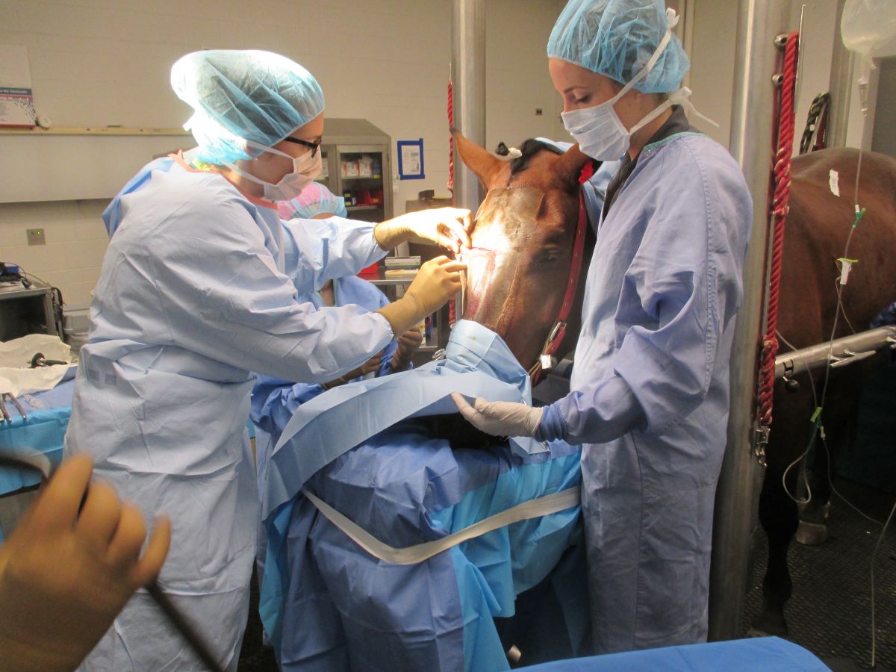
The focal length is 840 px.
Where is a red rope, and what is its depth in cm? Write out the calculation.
Pixel: (779, 227)
Edge pixels: (765, 425), (794, 30)
Size in the image = √((794 - 765)² + (425 - 30)²) = 396 px
True size ≈ 70.4 cm
Depth = focal length · true size / size in the image = 840 · 70.4 / 396 = 149.3 cm
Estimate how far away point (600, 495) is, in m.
1.42
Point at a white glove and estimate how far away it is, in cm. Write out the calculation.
Pixel: (500, 416)
Edge pixels: (457, 407), (537, 424)
Size in the image = √((537 - 457)² + (424 - 407)²) = 82 px
True size ≈ 13.0 cm
Depth = focal length · true size / size in the image = 840 · 13.0 / 82 = 133.2 cm
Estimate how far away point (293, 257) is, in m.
1.90
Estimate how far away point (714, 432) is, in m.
1.43
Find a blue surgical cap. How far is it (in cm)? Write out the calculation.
Pixel: (243, 99)
Edge pixels: (182, 99), (322, 99)
Size in the image = 322 - 182 = 140 px
True size ≈ 26.6 cm
Depth = focal length · true size / size in the image = 840 · 26.6 / 140 = 159.6 cm
